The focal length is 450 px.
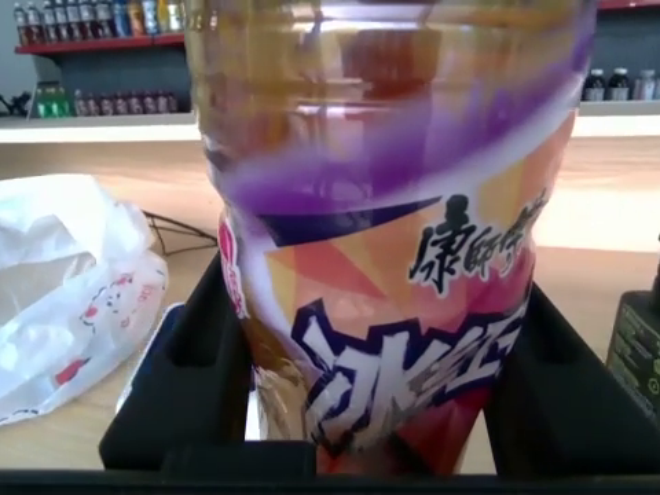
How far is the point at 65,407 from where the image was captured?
344 millimetres

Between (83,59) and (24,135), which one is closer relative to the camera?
(24,135)

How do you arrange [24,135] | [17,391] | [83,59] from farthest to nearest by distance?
[83,59] → [24,135] → [17,391]

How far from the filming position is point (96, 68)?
2.003 m

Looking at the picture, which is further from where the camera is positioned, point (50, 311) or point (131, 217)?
point (131, 217)

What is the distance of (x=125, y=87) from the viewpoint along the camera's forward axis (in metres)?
2.040

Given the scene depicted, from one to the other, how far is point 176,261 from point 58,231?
0.472ft

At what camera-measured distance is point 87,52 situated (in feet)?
6.467

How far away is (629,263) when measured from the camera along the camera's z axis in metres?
0.492

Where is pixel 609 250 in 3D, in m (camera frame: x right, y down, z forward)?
(0.327, 0.004, 0.523)

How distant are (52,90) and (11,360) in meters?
1.974

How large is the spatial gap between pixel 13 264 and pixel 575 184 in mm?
691

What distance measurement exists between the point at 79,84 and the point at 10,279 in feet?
6.168

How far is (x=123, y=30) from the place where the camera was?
5.712 feet

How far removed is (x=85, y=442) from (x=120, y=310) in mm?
113

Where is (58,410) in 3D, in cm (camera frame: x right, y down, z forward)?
(-21.0, 12.6, 34.2)

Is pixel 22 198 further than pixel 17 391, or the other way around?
pixel 22 198

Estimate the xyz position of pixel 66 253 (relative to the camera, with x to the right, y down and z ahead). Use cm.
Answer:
(-33.0, 0.8, 55.5)

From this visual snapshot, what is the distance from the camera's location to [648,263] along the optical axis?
490mm

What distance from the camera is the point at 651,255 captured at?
0.509 metres

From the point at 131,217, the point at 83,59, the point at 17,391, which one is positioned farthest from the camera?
the point at 83,59

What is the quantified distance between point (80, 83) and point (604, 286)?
2.280m

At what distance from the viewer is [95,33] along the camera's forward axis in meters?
1.751
